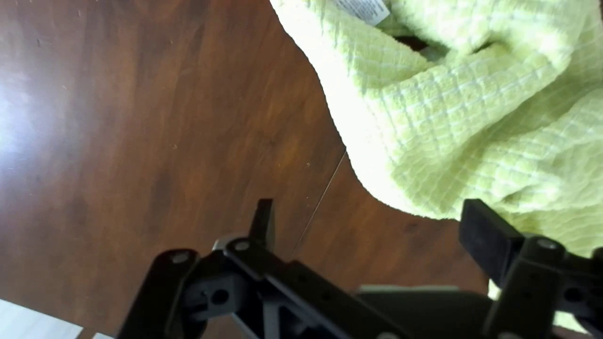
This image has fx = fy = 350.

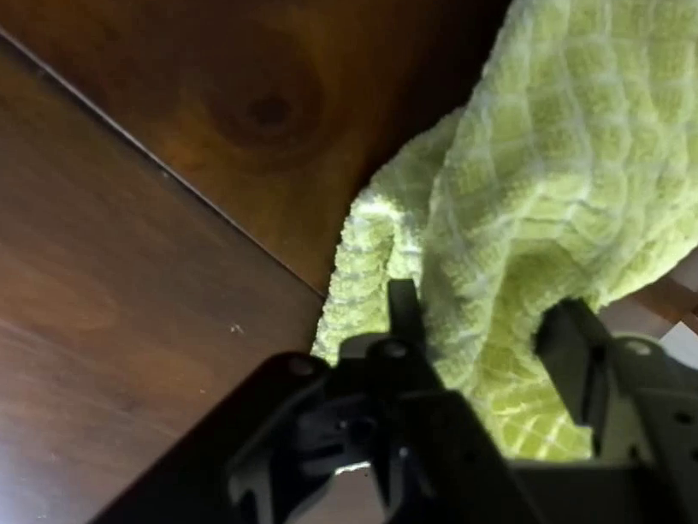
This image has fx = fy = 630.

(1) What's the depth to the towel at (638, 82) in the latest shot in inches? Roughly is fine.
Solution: It's about 6 in away.
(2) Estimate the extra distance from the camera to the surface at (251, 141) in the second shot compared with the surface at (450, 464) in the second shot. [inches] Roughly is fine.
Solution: It's 3 in deeper.
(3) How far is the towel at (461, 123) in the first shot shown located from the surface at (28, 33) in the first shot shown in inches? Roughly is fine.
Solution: About 14 in, straight-line.
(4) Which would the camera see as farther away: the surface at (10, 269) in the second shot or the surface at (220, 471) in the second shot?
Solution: the surface at (10, 269) in the second shot
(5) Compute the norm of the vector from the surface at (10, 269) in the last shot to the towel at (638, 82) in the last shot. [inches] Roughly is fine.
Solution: That's roughly 6 in.
